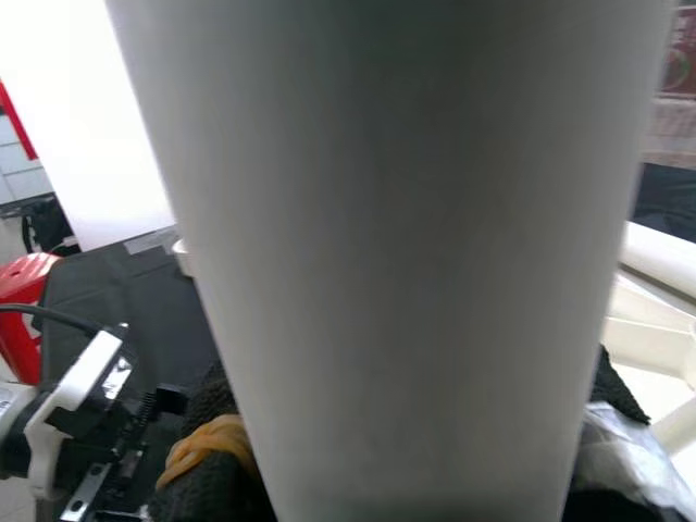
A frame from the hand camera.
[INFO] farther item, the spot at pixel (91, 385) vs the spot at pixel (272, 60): the spot at pixel (91, 385)
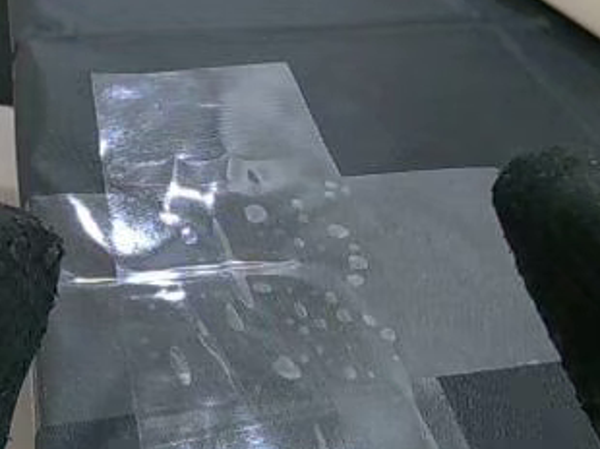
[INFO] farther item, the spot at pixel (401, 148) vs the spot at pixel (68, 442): the spot at pixel (401, 148)
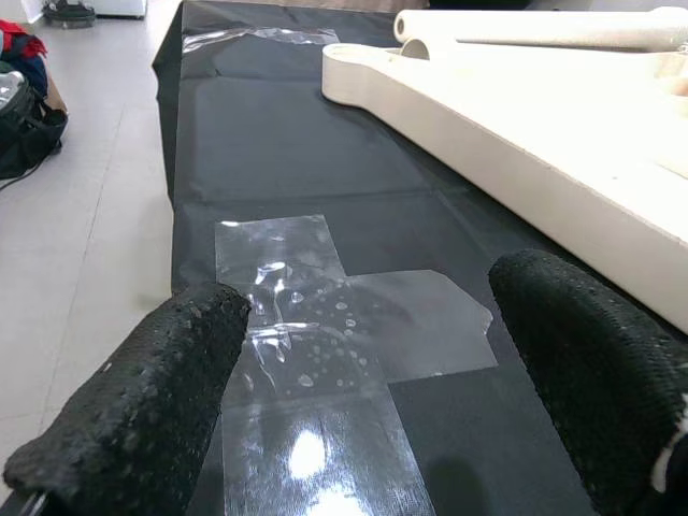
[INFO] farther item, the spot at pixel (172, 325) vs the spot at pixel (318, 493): the spot at pixel (318, 493)
